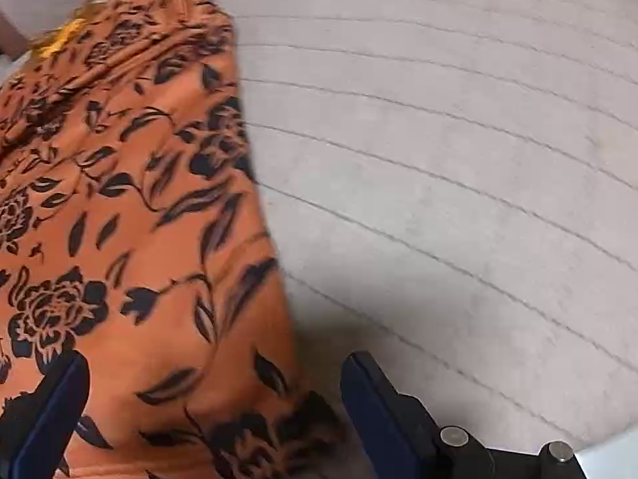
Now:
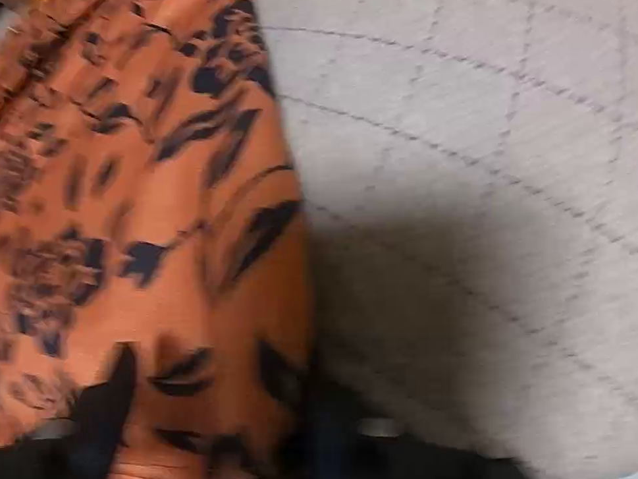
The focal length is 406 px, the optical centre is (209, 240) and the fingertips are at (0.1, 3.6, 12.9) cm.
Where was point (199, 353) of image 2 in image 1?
[183, 373]
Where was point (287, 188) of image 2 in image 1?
[266, 250]
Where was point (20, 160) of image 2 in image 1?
[20, 208]
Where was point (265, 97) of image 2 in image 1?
[248, 183]
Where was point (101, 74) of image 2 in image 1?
[102, 142]
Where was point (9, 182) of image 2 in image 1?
[8, 226]
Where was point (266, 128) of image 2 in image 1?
[250, 207]
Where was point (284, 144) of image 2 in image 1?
[261, 220]
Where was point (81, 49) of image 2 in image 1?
[84, 115]
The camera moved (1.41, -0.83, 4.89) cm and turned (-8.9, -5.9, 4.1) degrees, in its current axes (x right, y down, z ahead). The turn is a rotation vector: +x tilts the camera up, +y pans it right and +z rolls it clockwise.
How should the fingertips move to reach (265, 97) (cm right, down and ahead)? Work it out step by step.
Match in image 1: (248, 183)
Lens distortion: too large to triangulate
Depth ≈ 14.9 cm
Right of the camera ≈ 2.1 cm
Down from the camera ≈ -5.5 cm
Offset = (right, down, depth) - fingertips = (2.1, -5.5, 14.9) - (0.1, 3.6, 12.9) = (2.0, -9.1, 2.0) cm
Between the fingers? no
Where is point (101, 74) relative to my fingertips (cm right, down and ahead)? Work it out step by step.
Match in image 1: (102, 142)
Lens distortion: too large to triangulate
Depth ≈ 23.5 cm
Right of the camera ≈ -6.9 cm
Down from the camera ≈ -10.5 cm
Offset = (right, down, depth) - fingertips = (-6.9, -10.5, 23.5) - (0.1, 3.6, 12.9) = (-7.0, -14.1, 10.6) cm
Between the fingers? no
